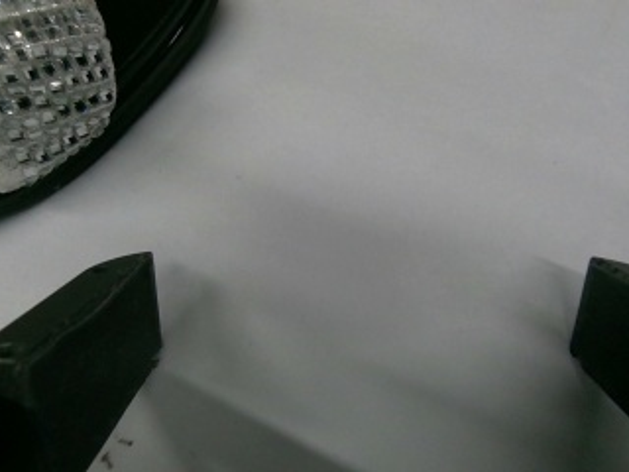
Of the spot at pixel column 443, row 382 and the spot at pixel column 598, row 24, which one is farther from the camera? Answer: the spot at pixel column 598, row 24
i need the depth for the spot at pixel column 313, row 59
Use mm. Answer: approx. 135 millimeters
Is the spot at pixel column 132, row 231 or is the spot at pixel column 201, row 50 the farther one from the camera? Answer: the spot at pixel column 201, row 50
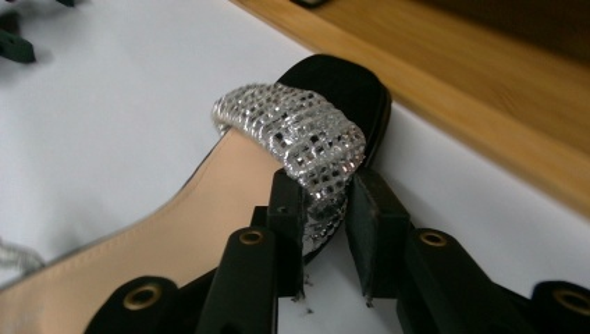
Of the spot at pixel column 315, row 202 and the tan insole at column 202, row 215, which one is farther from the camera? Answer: the tan insole at column 202, row 215
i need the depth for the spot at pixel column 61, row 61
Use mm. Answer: approx. 262 millimeters
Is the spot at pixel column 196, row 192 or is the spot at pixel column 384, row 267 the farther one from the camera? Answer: the spot at pixel column 196, row 192
